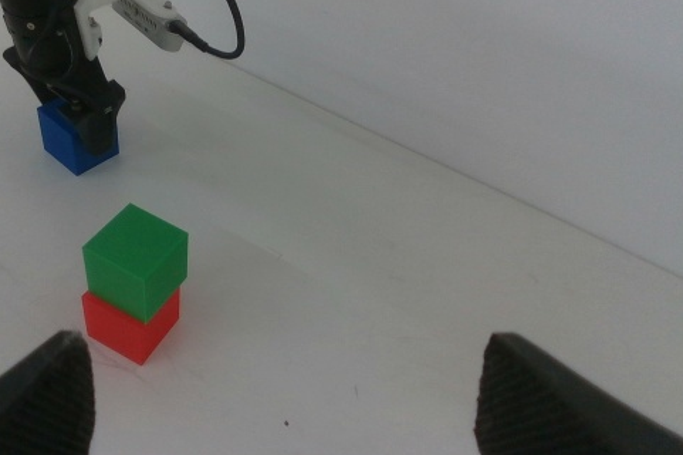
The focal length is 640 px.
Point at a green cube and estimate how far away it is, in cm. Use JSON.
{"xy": [137, 252], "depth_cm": 42.8}
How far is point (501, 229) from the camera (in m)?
0.635
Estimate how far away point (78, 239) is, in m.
0.570
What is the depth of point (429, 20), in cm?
61.1
